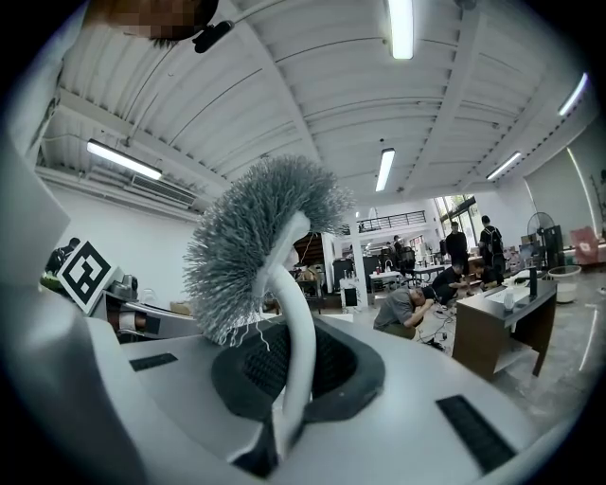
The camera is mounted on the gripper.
From this vantage point, how far off is pixel (400,326) (metres)? Return JSON. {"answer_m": 1.134}
